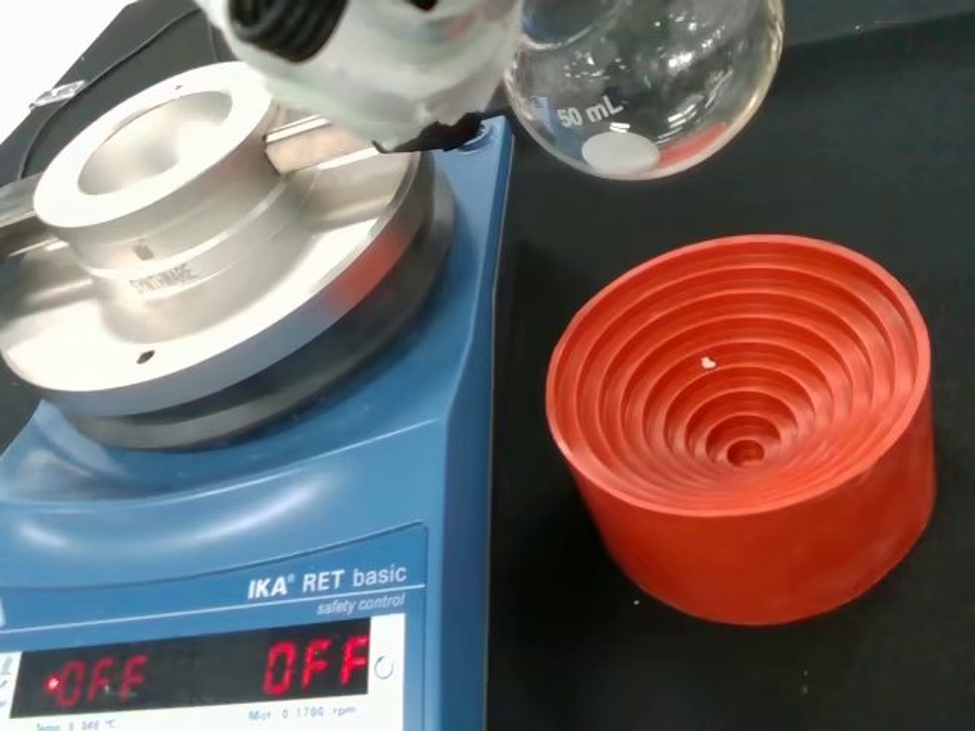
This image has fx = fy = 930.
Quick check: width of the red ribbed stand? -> roughly 3.5 inches
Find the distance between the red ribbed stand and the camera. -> roughly 10.6 inches
